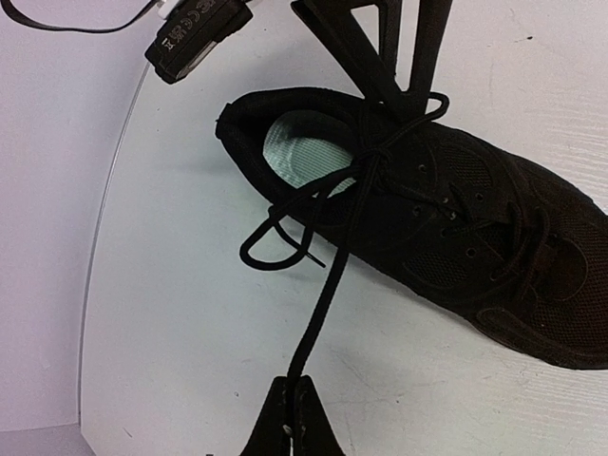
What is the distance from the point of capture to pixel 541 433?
139 mm

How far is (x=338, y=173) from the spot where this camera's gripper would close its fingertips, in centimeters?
9.4

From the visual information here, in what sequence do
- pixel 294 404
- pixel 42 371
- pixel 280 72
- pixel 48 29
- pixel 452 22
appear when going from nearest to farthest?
pixel 294 404
pixel 452 22
pixel 280 72
pixel 48 29
pixel 42 371

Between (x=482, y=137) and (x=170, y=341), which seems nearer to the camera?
(x=482, y=137)

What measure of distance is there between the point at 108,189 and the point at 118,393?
0.331m

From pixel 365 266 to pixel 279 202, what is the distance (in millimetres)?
93

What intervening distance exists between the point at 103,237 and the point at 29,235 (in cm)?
14.9

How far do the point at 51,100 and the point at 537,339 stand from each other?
2.190ft

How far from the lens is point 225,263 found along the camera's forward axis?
1.002 ft

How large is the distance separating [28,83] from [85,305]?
0.408m

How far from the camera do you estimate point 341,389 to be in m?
0.222

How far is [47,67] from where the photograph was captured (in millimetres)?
396

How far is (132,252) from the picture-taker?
1.335ft

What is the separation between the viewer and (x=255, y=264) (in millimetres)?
272

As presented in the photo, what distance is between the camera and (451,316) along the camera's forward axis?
0.627ft

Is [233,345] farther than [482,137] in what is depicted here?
Yes

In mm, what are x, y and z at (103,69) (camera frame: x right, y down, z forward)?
(-356, -281, 480)

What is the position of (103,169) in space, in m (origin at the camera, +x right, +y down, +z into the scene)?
(-0.360, -0.098, 0.527)

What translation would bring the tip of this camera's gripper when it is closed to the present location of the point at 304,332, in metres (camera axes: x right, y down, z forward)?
(0.007, 0.036, 0.154)

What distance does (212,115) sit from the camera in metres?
0.358

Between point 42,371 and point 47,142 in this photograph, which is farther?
point 42,371

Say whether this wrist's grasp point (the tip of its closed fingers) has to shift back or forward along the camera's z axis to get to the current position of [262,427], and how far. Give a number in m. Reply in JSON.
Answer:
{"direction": "back", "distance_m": 0.029}

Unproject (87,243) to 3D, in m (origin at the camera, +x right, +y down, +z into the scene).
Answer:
(-0.394, 0.041, 0.526)

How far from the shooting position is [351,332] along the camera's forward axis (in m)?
0.227

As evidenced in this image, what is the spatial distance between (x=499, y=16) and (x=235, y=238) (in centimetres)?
31.4

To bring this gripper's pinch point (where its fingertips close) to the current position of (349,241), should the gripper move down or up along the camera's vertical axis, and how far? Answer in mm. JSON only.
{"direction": "up", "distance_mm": 42}

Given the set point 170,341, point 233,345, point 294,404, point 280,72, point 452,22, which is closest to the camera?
point 294,404
